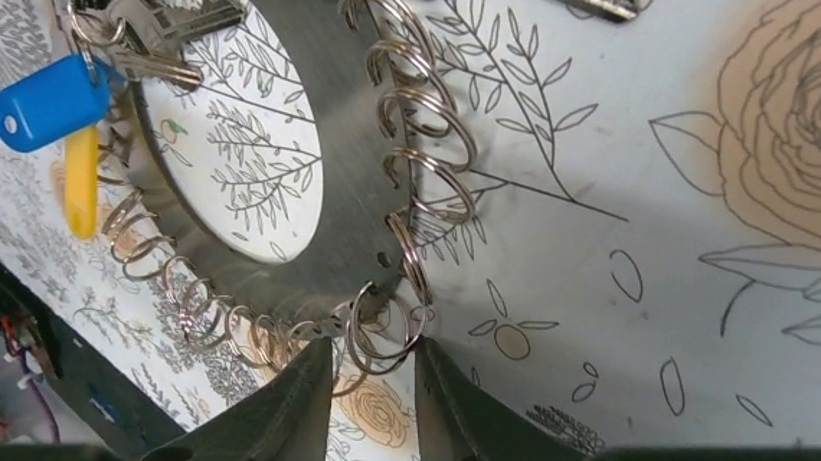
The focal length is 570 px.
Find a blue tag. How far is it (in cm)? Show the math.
Position in the image: (52, 103)
Opposite edges: (39, 70), (69, 132)
Size in pixels = √((69 − 39)² + (132 − 70)²) = 69 px
True size ≈ 2.1 cm
Depth = focal length × true size / size in pixels = 570 × 2.1 / 69 = 17.3 cm
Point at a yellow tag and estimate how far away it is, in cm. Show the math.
Position in the image: (81, 146)
Opposite edges: (81, 130), (81, 238)
Size in pixels = 238 − 130 = 108 px
True size ≈ 4.0 cm
Depth = focal length × true size / size in pixels = 570 × 4.0 / 108 = 21.1 cm
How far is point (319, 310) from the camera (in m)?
0.172
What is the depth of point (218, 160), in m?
0.177
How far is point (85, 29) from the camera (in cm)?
16.9
